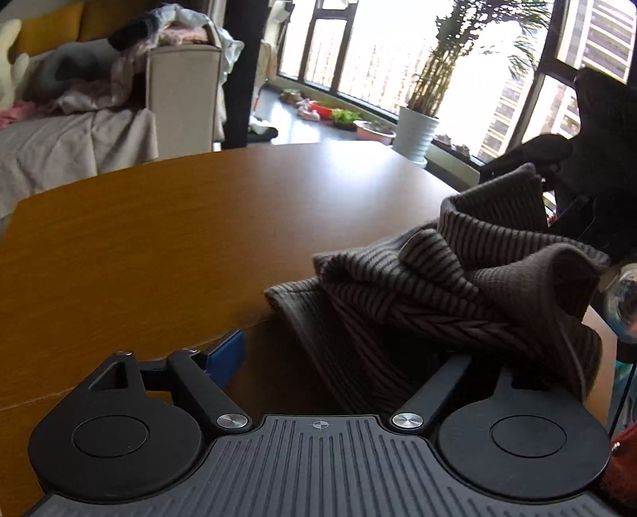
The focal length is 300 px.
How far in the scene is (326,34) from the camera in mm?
2708

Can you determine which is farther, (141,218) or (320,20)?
(320,20)

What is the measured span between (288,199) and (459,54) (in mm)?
2021

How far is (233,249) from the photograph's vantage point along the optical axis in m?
0.277

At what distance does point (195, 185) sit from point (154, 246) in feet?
0.487

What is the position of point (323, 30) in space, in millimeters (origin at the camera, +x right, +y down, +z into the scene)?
(60, -2710, 2705)

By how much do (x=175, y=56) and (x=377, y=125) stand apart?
7.467 ft

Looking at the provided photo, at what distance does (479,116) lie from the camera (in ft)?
5.754

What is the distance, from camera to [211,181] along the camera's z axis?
39.3 centimetres

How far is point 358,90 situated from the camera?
2.696 m

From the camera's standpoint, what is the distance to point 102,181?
364 mm

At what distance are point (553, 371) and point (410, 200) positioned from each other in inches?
15.35

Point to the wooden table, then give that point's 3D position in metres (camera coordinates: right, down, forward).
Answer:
[179,239], at (-0.140, -0.023, 0.278)

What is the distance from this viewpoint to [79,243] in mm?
247

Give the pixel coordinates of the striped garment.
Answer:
(458, 286)

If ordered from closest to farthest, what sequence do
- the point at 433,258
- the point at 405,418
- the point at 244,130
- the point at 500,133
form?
the point at 405,418, the point at 433,258, the point at 244,130, the point at 500,133

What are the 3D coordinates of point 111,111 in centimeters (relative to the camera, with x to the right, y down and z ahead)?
(-71.8, -52.1, 74.7)

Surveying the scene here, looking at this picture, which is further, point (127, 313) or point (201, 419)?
point (127, 313)

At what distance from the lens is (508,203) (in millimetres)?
161
